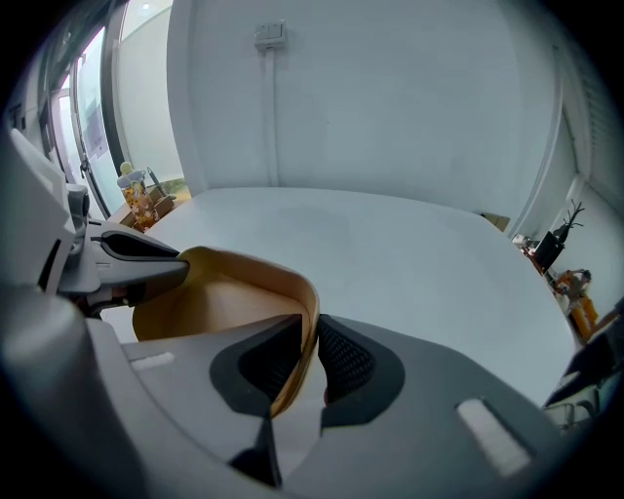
distance camera to pixel (386, 173) (cm) = 47.3
pixel (221, 261) vs pixel (280, 217) nearer = pixel (221, 261)
estimated depth of pixel (321, 292) (cm) = 19.7
pixel (281, 199) depth estimate (cm) = 40.3
farther object (pixel (432, 306) | pixel (282, 113)) = pixel (282, 113)
pixel (281, 199) / pixel (386, 173) distance (cm) = 38.6
